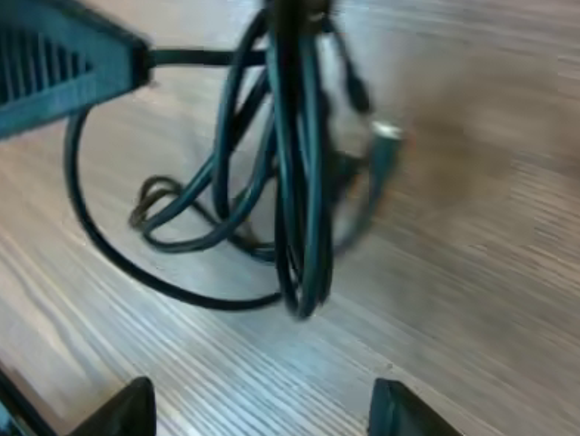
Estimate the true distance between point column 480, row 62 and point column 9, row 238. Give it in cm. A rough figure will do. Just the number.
51
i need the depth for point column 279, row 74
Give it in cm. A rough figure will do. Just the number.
15
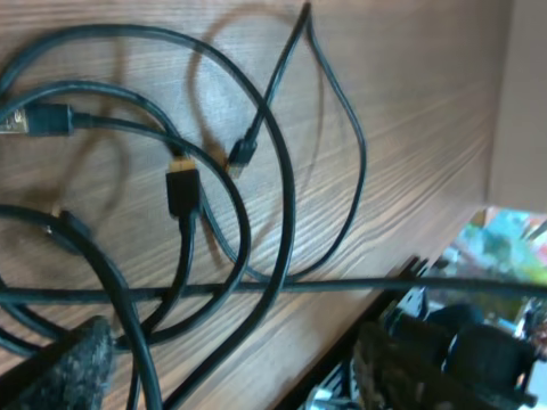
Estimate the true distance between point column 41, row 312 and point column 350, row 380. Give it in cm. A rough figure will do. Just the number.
36
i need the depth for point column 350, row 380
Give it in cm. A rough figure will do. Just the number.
44
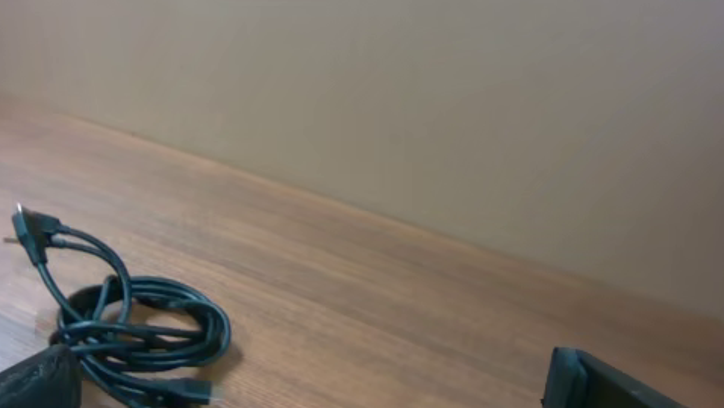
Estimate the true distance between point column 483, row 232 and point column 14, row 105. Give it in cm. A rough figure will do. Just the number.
74
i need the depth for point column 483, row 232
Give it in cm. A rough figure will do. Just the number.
63
